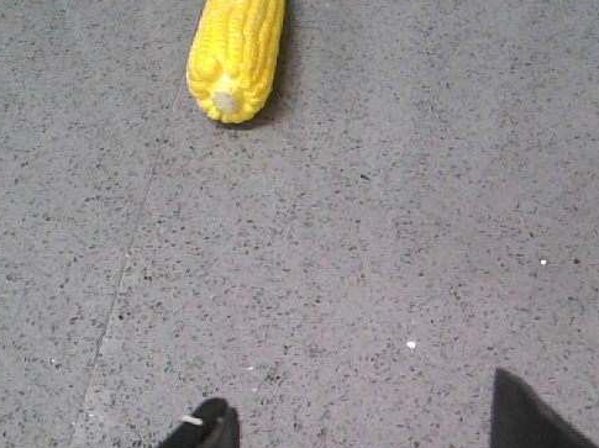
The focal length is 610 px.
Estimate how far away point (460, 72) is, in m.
0.408
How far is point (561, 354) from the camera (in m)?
0.290
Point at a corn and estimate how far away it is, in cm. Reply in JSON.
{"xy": [232, 57], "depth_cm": 34.5}
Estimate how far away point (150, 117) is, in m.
0.379
